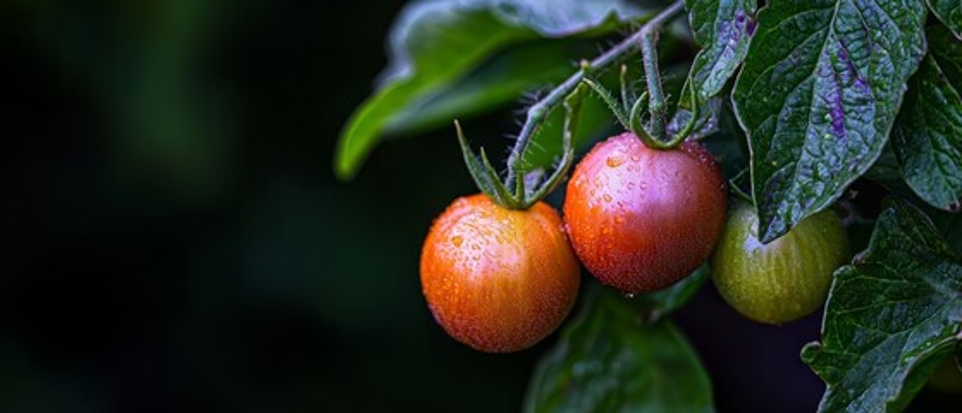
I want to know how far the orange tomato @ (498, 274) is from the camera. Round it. ~38 centimeters
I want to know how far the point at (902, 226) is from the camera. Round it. ~37 centimeters
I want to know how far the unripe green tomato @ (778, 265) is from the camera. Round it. ~38 centimeters
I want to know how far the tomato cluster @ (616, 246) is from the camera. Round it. ~37 centimeters
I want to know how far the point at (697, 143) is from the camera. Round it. ~38 centimeters
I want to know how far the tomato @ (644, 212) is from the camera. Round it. ~37 centimeters
